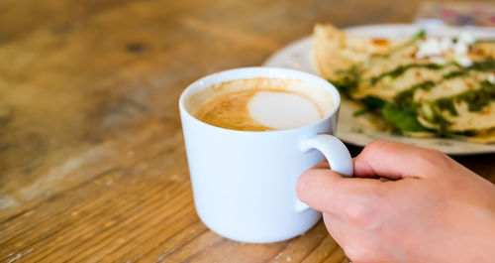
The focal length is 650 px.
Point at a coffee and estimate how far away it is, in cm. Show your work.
Position in the image: (261, 104)
Edge pixels: (189, 103), (332, 102)
Span in the image = √((332 - 189)² + (103 - 102)²) = 143 px
True span ≈ 8.3 cm
Depth = focal length · true span / span in the image = 650 · 8.3 / 143 = 37.7 cm
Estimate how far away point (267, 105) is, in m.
0.39
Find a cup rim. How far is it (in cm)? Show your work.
Position in the image: (257, 74)
Edge pixels: (180, 94), (337, 92)
Span in the image = √((337 - 180)² + (94 - 92)²) = 157 px
True span ≈ 8.9 cm
Depth = focal length · true span / span in the image = 650 · 8.9 / 157 = 36.8 cm
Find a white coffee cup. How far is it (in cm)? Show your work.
Position in the image: (258, 165)
Edge pixels: (217, 232), (314, 75)
Span in the image = √((314 - 217)² + (232 - 75)²) = 185 px
True span ≈ 9.3 cm
Depth = focal length · true span / span in the image = 650 · 9.3 / 185 = 32.7 cm
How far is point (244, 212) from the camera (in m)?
0.34
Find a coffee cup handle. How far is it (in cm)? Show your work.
Position in the image: (331, 155)
Edge pixels: (303, 210), (337, 138)
Span in the image = √((337 - 303)² + (210 - 138)²) = 80 px
True span ≈ 3.8 cm
Depth = focal length · true span / span in the image = 650 · 3.8 / 80 = 30.9 cm
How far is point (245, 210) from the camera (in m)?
0.34
